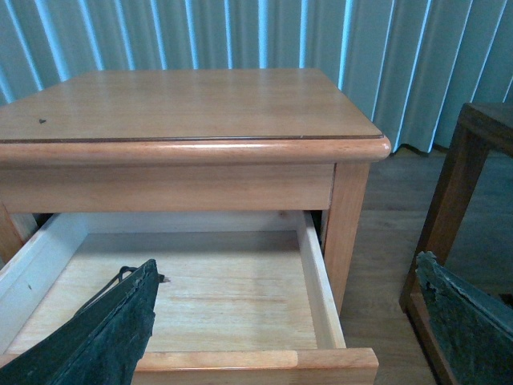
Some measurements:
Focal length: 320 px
1. Teleop check — nudging the hand 40 cm forward, would it still be short of the drawer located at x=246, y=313?
No.
2. hmm, the drawer... left of my hand or right?
Left.
